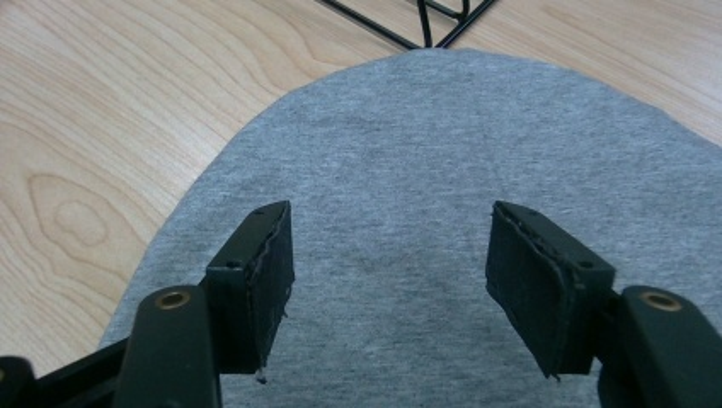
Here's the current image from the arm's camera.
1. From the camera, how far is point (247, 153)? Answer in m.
0.143
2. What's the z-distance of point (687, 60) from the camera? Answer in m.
0.183
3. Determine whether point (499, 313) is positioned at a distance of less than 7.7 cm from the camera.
nope
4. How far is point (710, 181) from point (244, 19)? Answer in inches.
8.4
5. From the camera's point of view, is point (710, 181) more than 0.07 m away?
yep
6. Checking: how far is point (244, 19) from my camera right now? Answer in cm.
18.8
